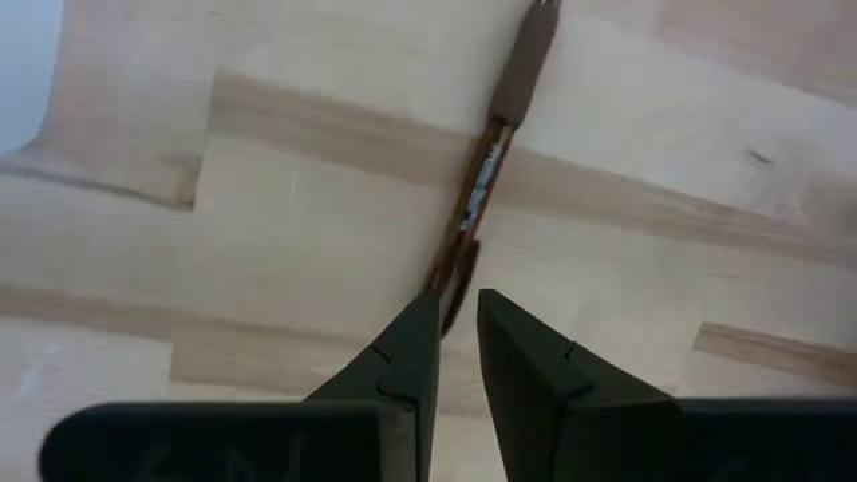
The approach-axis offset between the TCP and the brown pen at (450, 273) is 3 centimetres.
